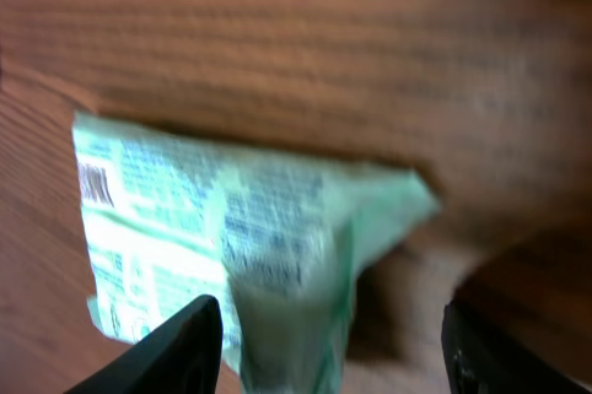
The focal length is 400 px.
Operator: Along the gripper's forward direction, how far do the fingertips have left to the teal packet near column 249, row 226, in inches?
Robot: 0.4 in
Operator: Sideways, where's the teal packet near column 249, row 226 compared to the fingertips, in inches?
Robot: 0.8 in to the left
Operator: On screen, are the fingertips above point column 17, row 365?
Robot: yes
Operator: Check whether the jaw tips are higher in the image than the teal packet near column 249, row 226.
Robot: no
